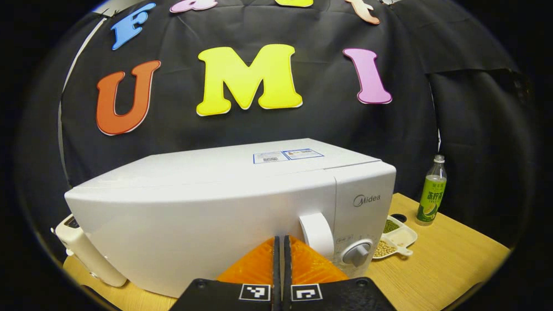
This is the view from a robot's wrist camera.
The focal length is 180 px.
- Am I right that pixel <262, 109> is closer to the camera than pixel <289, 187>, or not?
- nope
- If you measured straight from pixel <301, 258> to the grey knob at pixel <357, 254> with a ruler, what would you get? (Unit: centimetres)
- Best guess: 9.7 cm.
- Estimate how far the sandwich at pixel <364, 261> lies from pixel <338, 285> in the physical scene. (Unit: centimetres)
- I don't see the sandwich anywhere in the frame.
